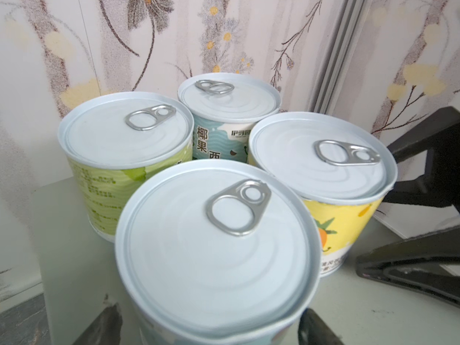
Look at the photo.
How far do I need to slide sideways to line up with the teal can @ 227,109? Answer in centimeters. 1.4 cm right
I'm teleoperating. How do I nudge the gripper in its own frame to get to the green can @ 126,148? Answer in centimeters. 4.2 cm left / 4.1 cm up / 6.3 cm forward
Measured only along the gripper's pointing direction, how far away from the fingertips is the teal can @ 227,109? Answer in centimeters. 10.5 cm
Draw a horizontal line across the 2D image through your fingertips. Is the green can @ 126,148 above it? Yes
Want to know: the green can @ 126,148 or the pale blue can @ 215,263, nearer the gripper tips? The pale blue can
